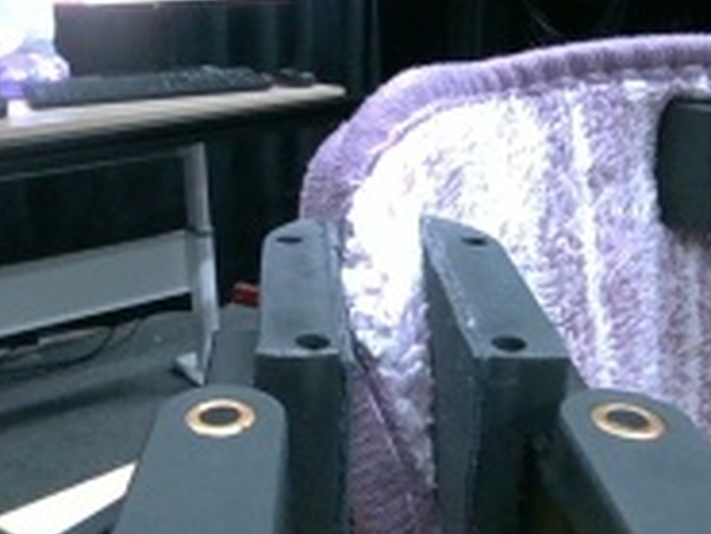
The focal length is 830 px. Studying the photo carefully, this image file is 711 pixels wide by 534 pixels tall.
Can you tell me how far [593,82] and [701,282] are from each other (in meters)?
0.05

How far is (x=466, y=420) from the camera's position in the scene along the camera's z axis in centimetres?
8.1

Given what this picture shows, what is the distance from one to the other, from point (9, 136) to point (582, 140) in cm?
112.2

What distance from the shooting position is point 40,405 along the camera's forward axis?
185.5cm

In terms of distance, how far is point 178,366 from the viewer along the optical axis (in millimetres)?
2027

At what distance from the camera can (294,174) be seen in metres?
2.47

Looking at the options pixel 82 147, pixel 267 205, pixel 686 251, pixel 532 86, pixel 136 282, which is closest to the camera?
pixel 532 86

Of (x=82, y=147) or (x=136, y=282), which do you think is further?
(x=136, y=282)

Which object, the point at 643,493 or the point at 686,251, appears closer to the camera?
the point at 643,493

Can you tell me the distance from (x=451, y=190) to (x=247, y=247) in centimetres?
233.9

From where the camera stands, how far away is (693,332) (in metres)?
0.17

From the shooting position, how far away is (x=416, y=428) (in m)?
0.09

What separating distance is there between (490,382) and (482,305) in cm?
1.0

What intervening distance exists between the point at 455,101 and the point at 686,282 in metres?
0.07

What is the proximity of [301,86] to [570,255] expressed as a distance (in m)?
1.46

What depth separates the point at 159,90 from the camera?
1454mm

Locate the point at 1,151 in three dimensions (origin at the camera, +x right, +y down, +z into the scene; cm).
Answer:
(-47.5, -15.5, 107.8)

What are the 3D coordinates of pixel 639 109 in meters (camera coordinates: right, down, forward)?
(0.053, -0.030, 0.159)

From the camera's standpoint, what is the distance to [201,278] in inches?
74.57

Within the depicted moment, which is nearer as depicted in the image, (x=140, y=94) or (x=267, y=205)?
(x=140, y=94)

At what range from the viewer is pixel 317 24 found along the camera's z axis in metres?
2.34

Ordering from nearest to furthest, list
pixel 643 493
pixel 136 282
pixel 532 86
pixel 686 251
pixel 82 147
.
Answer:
1. pixel 643 493
2. pixel 532 86
3. pixel 686 251
4. pixel 82 147
5. pixel 136 282

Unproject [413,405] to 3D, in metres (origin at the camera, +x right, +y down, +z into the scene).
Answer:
(0.006, 0.015, 0.094)
